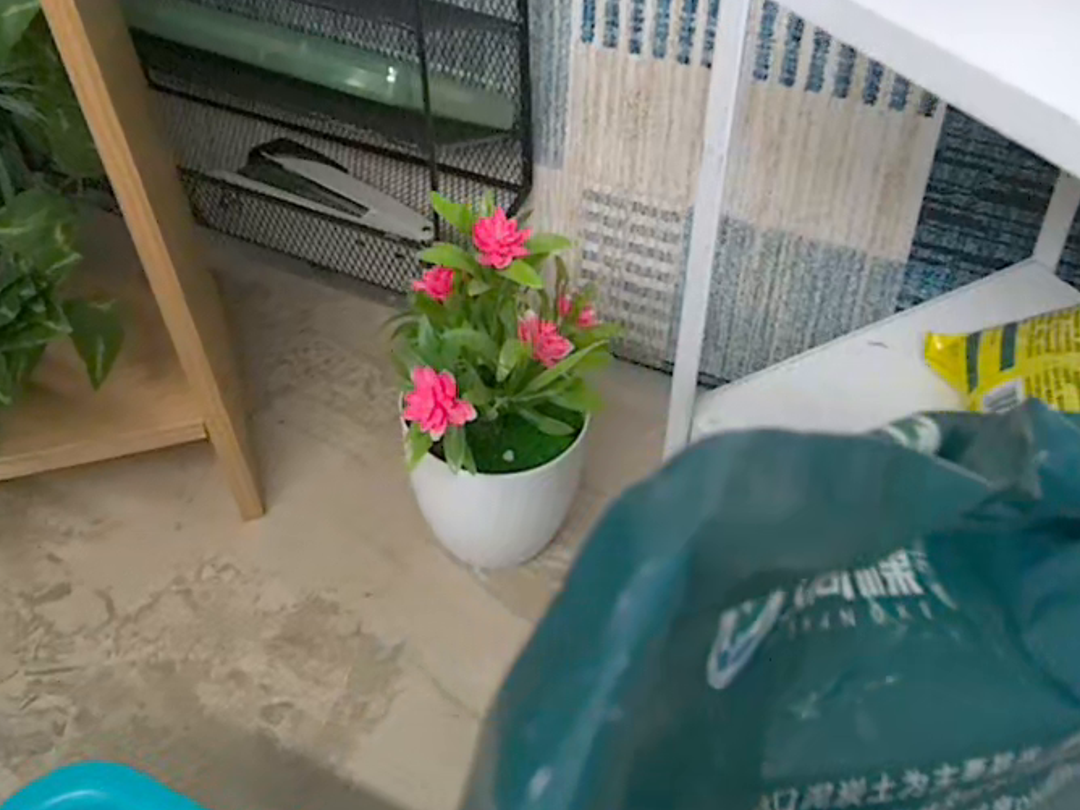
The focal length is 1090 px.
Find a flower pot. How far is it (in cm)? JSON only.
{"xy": [490, 519], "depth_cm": 56.1}
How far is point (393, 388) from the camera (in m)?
0.704
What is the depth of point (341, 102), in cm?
57.4
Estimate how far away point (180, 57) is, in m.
0.611
